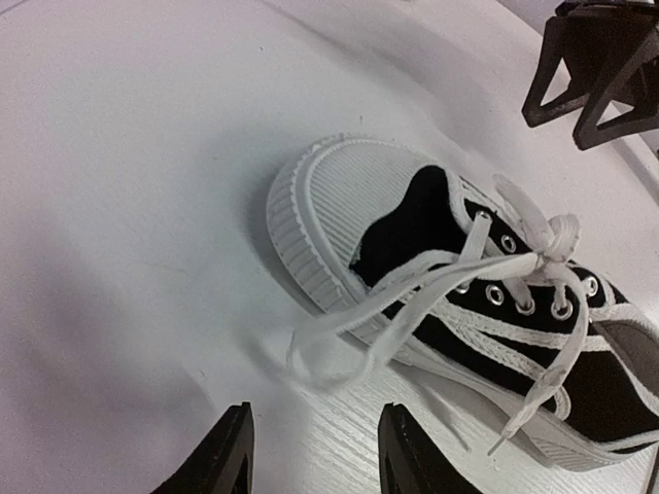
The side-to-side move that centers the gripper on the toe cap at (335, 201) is 0.2 in right.
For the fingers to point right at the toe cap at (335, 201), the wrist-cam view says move up.
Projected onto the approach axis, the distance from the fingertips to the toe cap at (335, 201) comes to 2.5 in.
